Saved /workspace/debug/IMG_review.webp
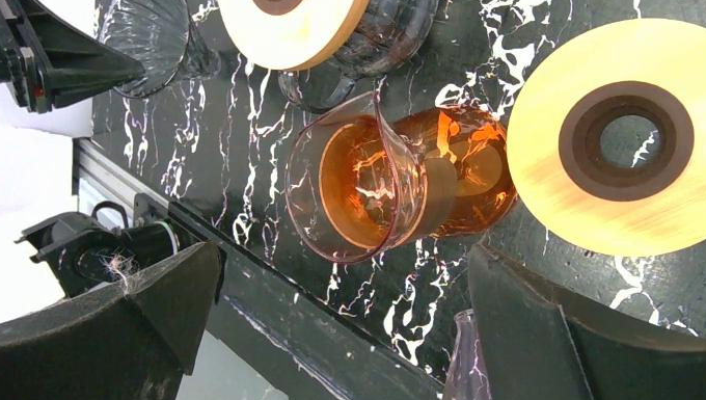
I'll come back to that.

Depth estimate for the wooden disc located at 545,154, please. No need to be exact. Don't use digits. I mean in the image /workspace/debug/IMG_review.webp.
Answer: Twenty-five centimetres
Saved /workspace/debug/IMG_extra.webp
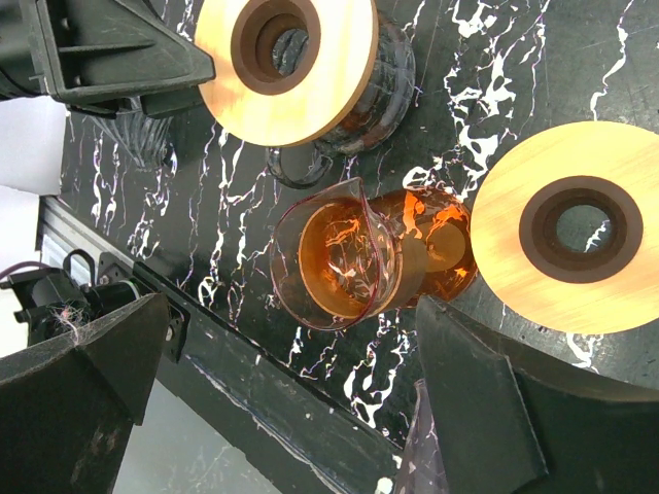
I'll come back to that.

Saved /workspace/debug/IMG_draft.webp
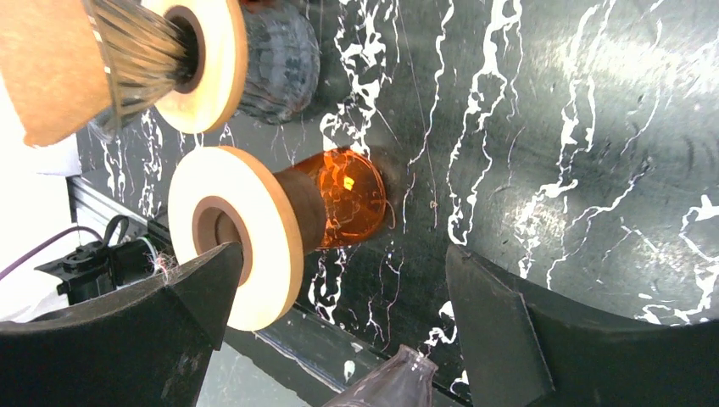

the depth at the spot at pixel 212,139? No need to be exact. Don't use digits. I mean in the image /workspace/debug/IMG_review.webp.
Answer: Forty-nine centimetres
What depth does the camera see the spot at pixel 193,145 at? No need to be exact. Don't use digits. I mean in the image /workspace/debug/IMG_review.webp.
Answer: Fifty-two centimetres
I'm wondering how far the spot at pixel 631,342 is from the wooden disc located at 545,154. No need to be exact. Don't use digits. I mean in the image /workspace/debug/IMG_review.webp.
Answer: Twenty centimetres
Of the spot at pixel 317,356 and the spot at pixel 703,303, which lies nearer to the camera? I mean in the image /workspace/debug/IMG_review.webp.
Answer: The spot at pixel 703,303
